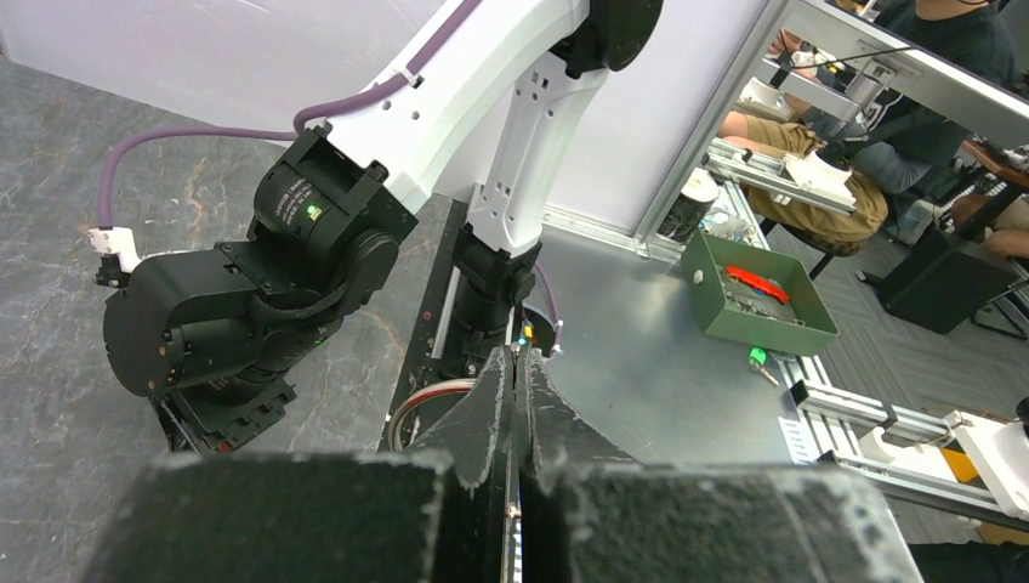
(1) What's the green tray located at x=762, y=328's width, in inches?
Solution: 8.9 inches
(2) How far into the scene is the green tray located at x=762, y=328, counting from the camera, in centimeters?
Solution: 76.3 centimeters
